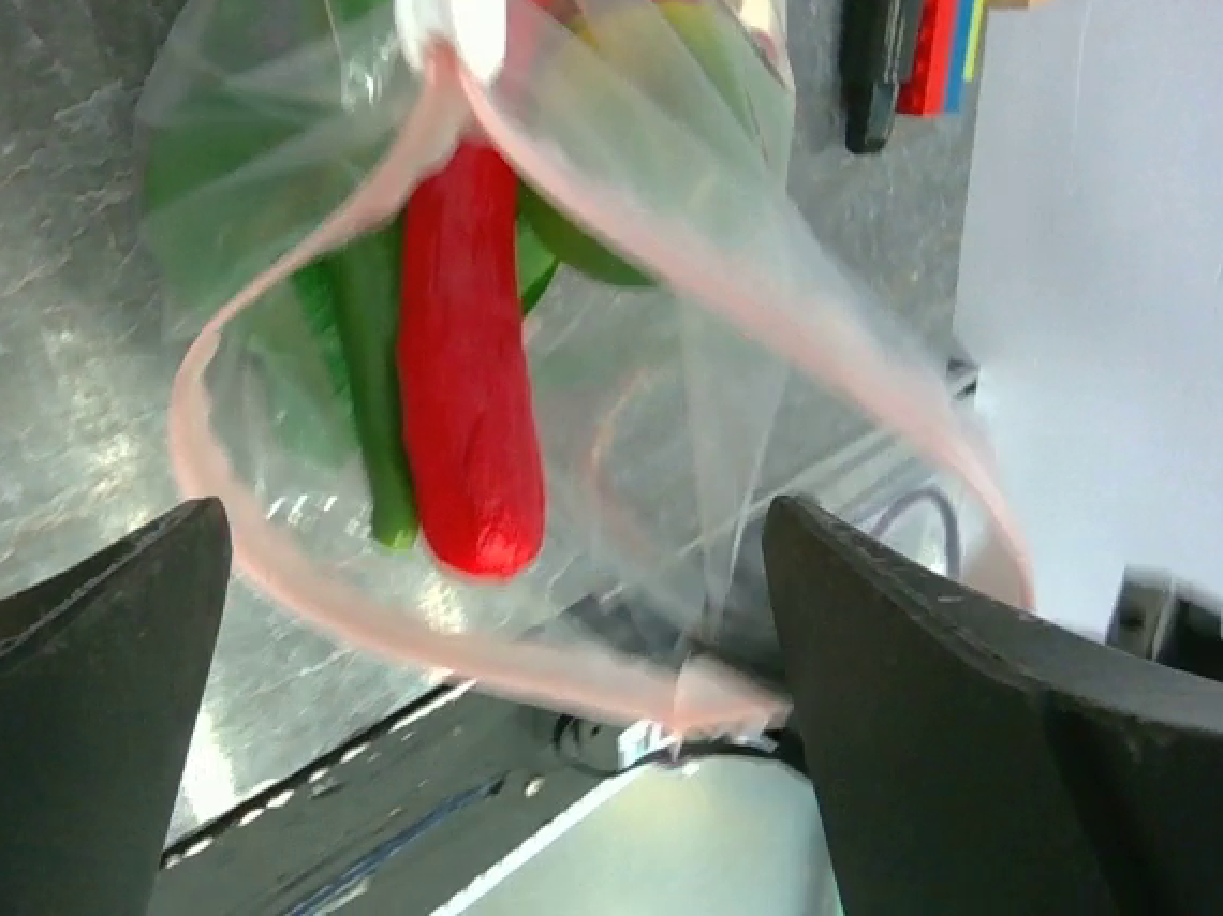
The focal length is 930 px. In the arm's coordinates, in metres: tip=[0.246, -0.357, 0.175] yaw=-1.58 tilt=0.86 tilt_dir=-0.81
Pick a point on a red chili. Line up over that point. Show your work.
Red chili: pixel (464, 378)
Spot straight below the gripper: (133, 330)
Gap right in the image ≈ 0.034 m
Gap up in the image ≈ 0.004 m
Image right, in the arm's axes = (cos(yaw), sin(yaw)) = (cos(-1.58), sin(-1.58)) = (-0.009, -1.000)
Image up, in the arm's axes = (-sin(yaw), cos(yaw)) = (1.000, -0.009)
Move = gap right × image right + gap up × image up = 0.034 × (-0.009, -1.000) + 0.004 × (1.000, -0.009) = (0.004, -0.034) m
Goal = tip + move = (0.246, -0.357) + (0.004, -0.034) = (0.250, -0.391) m
Length of the move = √(0.004² + (-0.034)²) = 0.034 m
Lined up before moving (within 0.02 m)? 0.034 ≥ 0.02, so no
